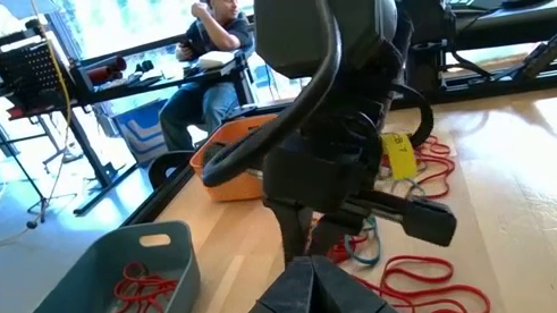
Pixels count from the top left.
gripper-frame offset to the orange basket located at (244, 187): 0.054 m to the left, 0.078 m down, 0.345 m forward
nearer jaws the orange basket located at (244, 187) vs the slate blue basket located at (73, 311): the slate blue basket
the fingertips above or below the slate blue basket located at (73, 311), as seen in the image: above
